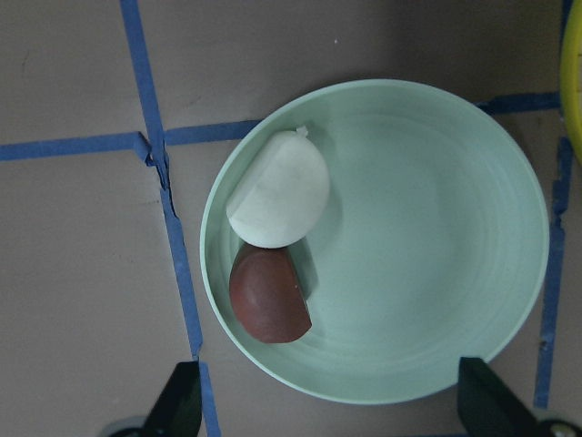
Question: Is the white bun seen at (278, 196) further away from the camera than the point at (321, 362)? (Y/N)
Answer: N.

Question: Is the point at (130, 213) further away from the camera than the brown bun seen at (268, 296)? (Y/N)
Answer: Y.

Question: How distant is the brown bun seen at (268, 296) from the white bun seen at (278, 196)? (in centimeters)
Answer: 5.8 centimeters.

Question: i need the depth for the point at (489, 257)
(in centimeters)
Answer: 25.8 centimeters.

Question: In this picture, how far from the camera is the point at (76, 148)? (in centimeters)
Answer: 26.1 centimeters.

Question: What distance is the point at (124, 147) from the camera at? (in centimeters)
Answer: 25.9 centimeters.

